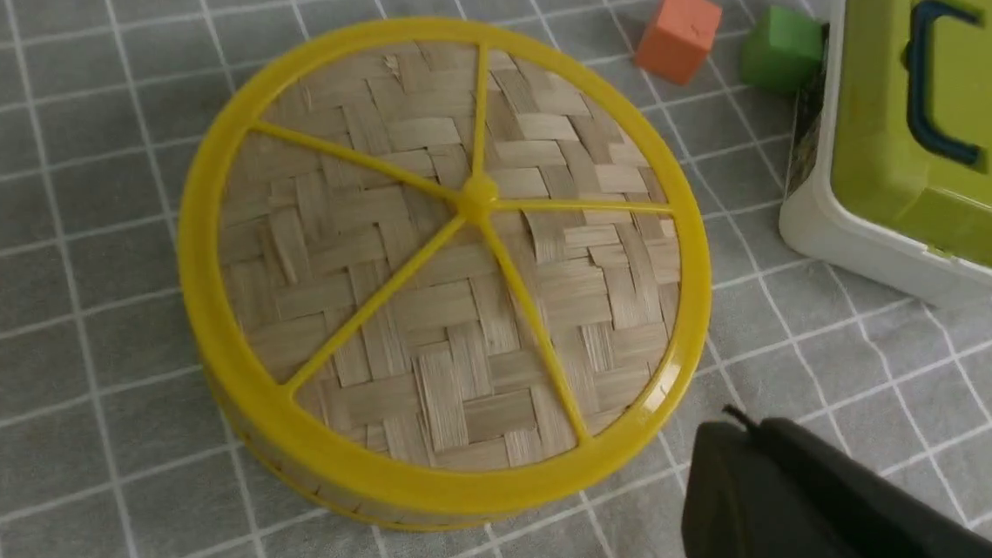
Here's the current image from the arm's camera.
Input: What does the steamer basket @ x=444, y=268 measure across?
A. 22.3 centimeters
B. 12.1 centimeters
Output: A
